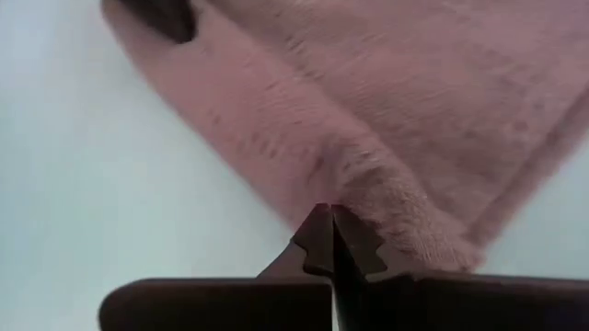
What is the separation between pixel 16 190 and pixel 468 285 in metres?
0.336

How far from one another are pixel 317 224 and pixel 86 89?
0.251 m

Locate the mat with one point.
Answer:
[221,108]

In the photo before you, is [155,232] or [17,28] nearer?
[155,232]

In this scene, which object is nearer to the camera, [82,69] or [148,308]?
[148,308]

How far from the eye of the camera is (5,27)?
1.006 ft

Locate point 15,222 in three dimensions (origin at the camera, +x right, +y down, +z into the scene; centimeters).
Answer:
(-23.1, 4.6, 24.3)

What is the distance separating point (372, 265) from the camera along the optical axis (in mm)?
63

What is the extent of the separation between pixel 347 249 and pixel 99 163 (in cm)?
21.9

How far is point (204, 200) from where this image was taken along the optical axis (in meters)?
0.182

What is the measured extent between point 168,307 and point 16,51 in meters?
0.389

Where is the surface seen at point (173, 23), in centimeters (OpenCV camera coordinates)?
(-6.4, -7.5, 15.4)

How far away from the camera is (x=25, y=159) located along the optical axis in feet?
0.832

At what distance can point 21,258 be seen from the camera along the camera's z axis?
232 mm

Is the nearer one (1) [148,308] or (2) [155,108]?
(1) [148,308]

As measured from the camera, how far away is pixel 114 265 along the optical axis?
0.198m

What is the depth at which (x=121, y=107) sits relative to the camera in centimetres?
22.3

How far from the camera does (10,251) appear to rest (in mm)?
238
